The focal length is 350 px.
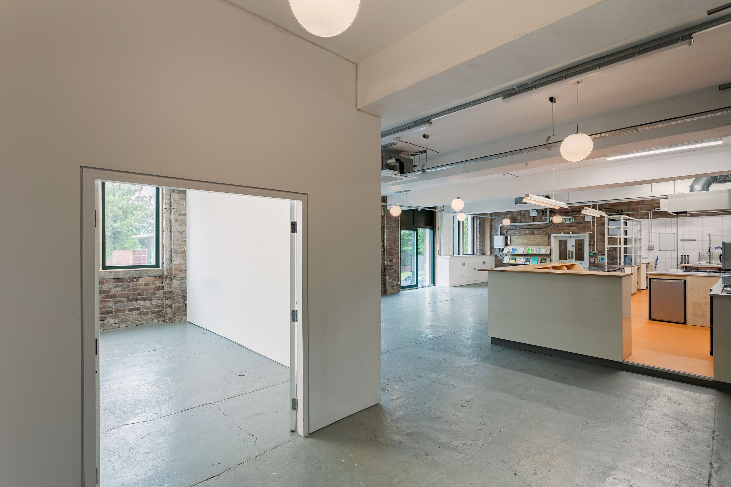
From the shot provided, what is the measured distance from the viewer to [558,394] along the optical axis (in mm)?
3600

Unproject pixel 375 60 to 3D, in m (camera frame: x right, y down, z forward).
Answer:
(0.09, -1.61, 3.05)

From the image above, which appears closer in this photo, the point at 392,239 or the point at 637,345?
the point at 637,345

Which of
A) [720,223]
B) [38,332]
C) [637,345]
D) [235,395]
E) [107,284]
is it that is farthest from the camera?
[720,223]

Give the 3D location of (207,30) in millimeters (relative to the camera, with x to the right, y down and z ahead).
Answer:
(-1041, -1407, 2295)

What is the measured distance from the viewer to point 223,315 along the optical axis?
595cm

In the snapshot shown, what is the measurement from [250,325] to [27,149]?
3.95m

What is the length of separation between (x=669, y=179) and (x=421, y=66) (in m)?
6.49

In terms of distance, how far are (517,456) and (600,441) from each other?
0.75m

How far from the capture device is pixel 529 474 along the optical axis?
2.34 meters

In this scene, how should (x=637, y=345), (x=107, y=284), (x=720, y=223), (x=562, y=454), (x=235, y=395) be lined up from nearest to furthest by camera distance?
(x=562, y=454) → (x=235, y=395) → (x=637, y=345) → (x=107, y=284) → (x=720, y=223)

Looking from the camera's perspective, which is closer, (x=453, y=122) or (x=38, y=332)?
(x=38, y=332)

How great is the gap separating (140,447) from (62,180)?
214cm

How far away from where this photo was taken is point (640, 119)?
449 centimetres

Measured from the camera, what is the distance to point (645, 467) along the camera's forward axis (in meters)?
2.40

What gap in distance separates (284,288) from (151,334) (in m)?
3.28

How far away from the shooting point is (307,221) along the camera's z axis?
9.32 feet

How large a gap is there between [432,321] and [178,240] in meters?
5.46

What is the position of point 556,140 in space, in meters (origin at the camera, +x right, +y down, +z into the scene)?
(2.87, -1.55, 5.24)

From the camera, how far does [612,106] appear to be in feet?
14.8

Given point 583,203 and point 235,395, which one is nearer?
point 235,395

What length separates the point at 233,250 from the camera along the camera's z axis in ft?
18.4

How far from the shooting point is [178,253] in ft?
23.3
